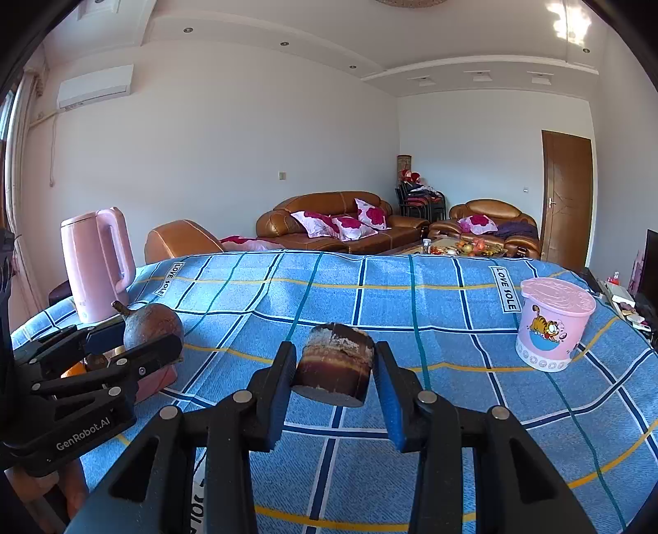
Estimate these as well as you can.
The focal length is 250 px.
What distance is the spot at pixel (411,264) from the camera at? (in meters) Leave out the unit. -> 0.386
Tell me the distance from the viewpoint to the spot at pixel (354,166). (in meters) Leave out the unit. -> 3.381
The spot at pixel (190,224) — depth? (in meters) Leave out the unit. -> 1.239
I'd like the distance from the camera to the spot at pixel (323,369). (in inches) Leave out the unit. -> 3.7
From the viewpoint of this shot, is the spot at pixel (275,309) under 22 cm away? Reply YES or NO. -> NO
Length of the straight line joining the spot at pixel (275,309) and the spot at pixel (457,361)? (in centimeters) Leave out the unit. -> 24.6
